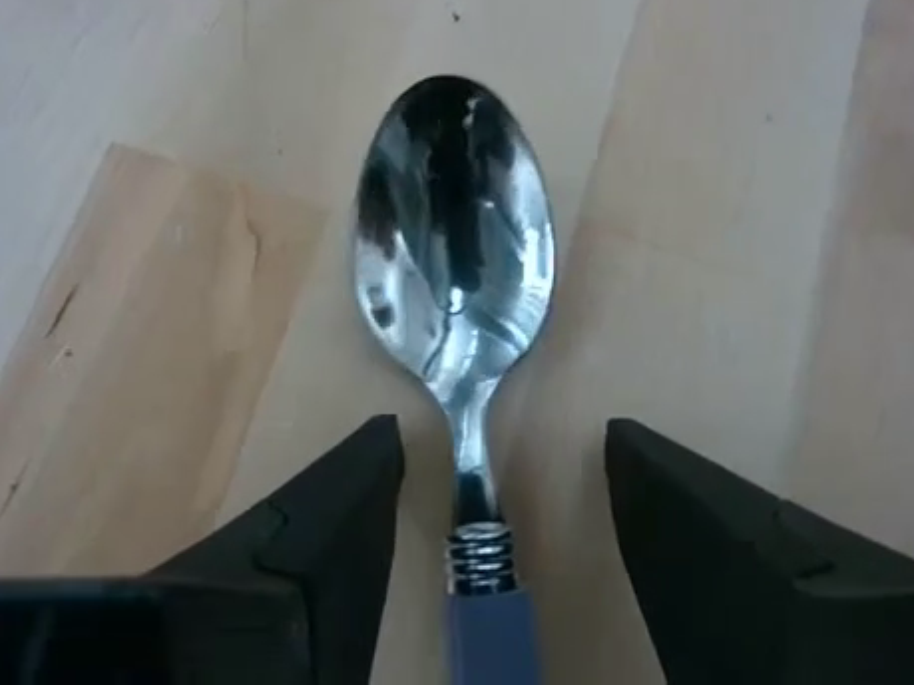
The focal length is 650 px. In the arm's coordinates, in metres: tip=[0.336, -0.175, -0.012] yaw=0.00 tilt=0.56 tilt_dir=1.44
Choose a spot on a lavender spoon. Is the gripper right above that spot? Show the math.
Lavender spoon: at (457, 267)
Spot straight below the gripper: (502, 445)
Gap right in the picture ~ -0.009 m
Gap up in the picture ~ 0.027 m
Picture right, in the arm's axes = (cos(yaw), sin(yaw)) = (cos(0.00), sin(0.00)) = (1.000, 0.000)
Picture up, in the arm's axes = (-sin(yaw), cos(yaw)) = (0.000, 1.000)
Move = gap right * picture right + gap up * picture up = -0.009 * (1.000, 0.000) + 0.027 * (0.000, 1.000) = (-0.009, 0.027) m
New position = tip + move = (0.336, -0.175) + (-0.009, 0.027) = (0.327, -0.148) m
Distance to move = sqrt((-0.009)**2 + 0.027**2) = 0.028 m
Lined up (within 0.02 m)? 0.028 >= 0.02, so no
